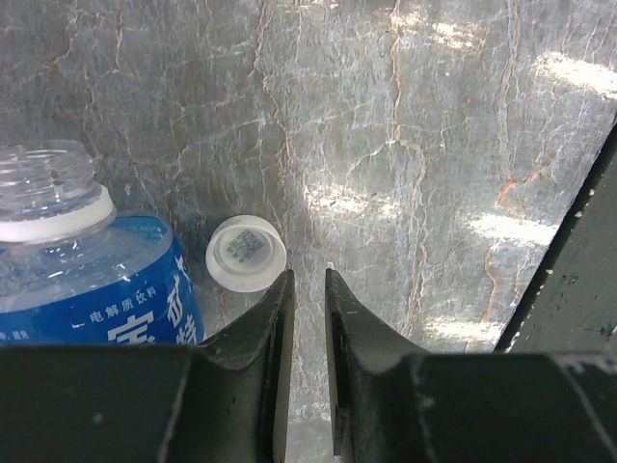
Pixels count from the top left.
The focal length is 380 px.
which nearer the labelled bottle at 87,289 vs the grey marbled table at 435,144:
the labelled bottle
closer: the spot at pixel 152,247 or the spot at pixel 307,108:
the spot at pixel 152,247
the round white cap at 246,252 camera range:
16.1 cm
distance from camera to the spot at pixel 157,195:
14.6 cm
camera-to-spot at pixel 59,122 distance:
13.0 cm
depth of the spot at pixel 499,275:
19.3 cm
camera range to the spot at pixel 106,241:
10.9 cm
